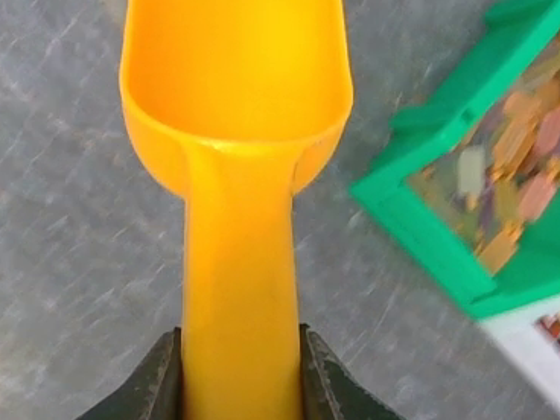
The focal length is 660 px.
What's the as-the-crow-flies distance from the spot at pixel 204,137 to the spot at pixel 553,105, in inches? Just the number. 12.8
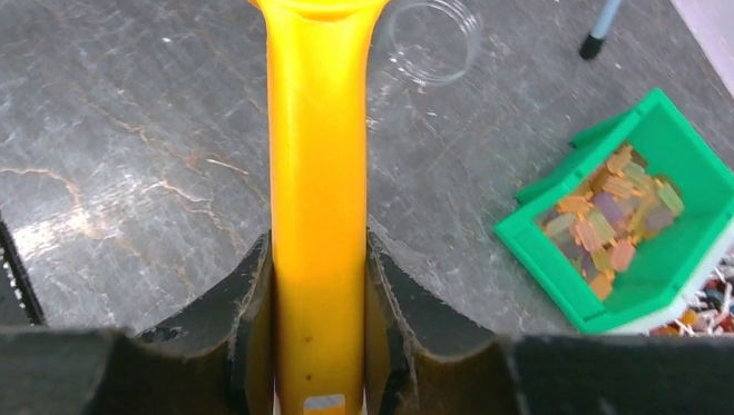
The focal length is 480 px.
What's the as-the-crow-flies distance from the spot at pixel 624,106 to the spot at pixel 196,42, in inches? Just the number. 16.9
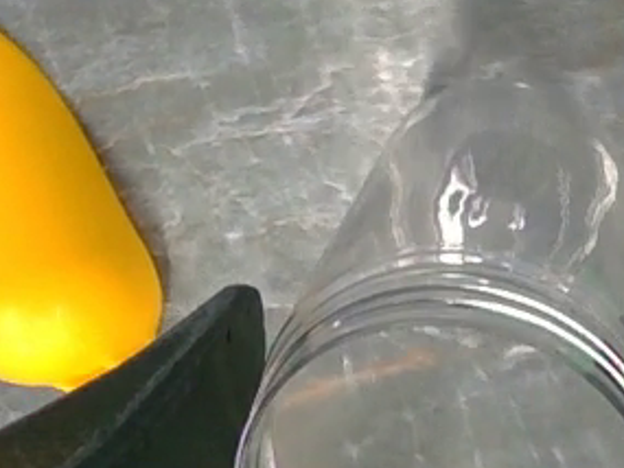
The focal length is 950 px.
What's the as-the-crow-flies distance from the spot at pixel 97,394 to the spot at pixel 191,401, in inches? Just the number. 0.4
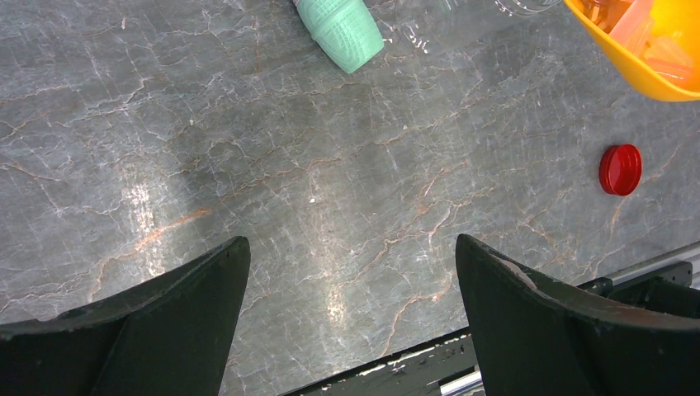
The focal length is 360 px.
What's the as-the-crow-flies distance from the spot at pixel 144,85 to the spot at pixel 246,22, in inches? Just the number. 3.3
